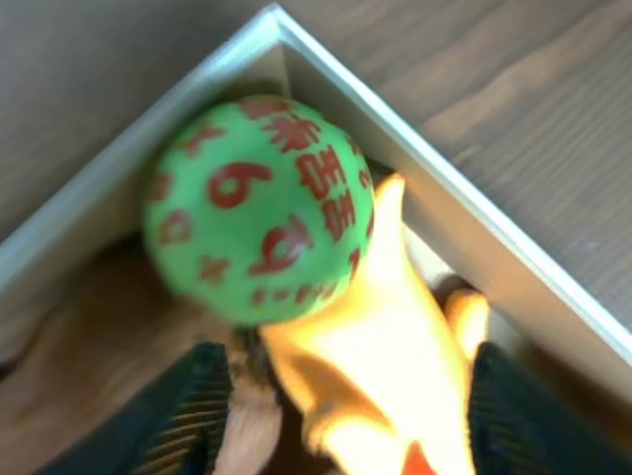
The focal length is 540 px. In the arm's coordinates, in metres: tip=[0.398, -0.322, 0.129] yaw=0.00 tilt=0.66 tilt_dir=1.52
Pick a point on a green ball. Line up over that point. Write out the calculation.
Green ball: at (258, 220)
Where the gripper would land: (325, 335)
Gap right in the image ≈ -0.017 m
Gap up in the image ≈ 0.030 m
Image right, in the arm's axes = (cos(yaw), sin(yaw)) = (cos(0.00), sin(0.00)) = (1.000, 0.000)
Image up, in the arm's axes = (-sin(yaw), cos(yaw)) = (0.000, 1.000)
Move = gap right · image right + gap up · image up = -0.017 · (1.000, 0.000) + 0.030 · (0.000, 1.000) = (-0.017, 0.030) m
Goal = tip + move = (0.398, -0.322) + (-0.017, 0.030) = (0.381, -0.292) m
Distance to move = √((-0.017)² + 0.030²) = 0.034 m
Lined up already (within 0.02 m)? 0.034 ≥ 0.02, so no
